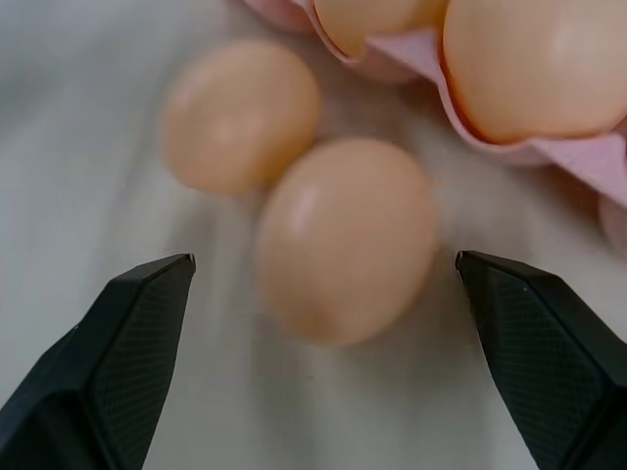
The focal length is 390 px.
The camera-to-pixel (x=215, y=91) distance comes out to 9 cm.
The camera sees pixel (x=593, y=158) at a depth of 7 cm.
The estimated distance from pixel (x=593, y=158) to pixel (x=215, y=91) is 8 cm.
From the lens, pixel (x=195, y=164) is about 10 cm away.
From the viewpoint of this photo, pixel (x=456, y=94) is 8 cm away.
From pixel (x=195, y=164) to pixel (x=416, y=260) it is 6 cm.
